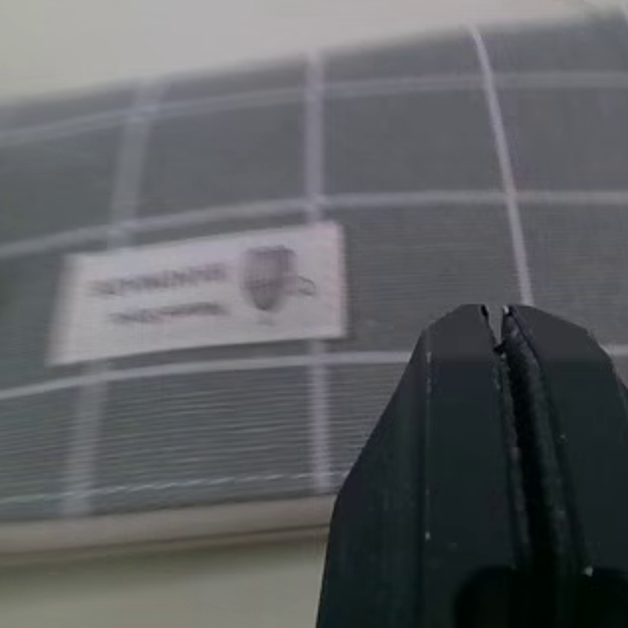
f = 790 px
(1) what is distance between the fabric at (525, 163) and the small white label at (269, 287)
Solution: 61 millimetres
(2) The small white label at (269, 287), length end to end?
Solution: 61 millimetres
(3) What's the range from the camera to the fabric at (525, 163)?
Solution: 170 millimetres
